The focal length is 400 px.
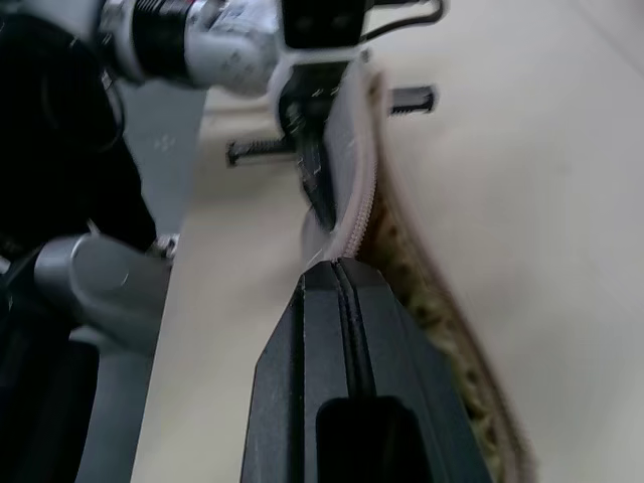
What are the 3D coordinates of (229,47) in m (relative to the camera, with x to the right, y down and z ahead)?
(-0.056, -0.125, 0.255)

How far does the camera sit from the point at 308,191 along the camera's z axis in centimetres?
17.8

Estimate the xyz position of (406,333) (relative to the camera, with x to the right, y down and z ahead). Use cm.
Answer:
(1.5, 1.6, 6.7)

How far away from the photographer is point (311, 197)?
0.176m

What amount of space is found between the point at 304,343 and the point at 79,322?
38.5 centimetres

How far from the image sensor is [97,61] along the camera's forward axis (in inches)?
11.27

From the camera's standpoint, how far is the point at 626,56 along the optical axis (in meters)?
0.359

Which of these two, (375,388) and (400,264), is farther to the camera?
(400,264)

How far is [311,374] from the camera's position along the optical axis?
6.1 centimetres

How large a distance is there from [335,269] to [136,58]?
26.0cm

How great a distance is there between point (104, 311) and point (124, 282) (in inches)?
1.39

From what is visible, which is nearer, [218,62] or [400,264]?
[400,264]

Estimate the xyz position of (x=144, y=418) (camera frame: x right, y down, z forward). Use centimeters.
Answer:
(-9.2, 9.4, 20.9)

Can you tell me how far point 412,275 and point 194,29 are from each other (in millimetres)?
234

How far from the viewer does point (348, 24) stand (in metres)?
0.192

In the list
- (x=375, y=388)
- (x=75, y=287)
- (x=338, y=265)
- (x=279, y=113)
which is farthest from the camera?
(x=75, y=287)

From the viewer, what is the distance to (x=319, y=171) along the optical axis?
0.581ft

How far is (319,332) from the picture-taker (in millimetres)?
66

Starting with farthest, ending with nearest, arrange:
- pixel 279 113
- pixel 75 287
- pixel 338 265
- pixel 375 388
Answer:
pixel 75 287
pixel 279 113
pixel 338 265
pixel 375 388

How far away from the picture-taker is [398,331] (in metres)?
0.067

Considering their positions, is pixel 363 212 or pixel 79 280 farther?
pixel 79 280

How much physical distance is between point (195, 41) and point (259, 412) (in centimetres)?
26.2
